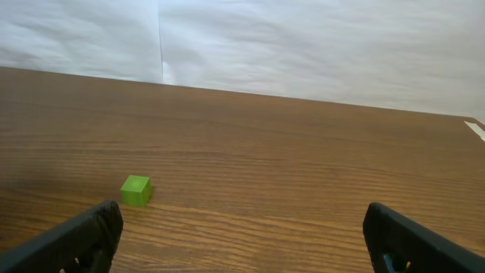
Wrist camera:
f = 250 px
**What distance lies between the small matte green cube and the tips of the gripper in centimetres?**
24.0 cm

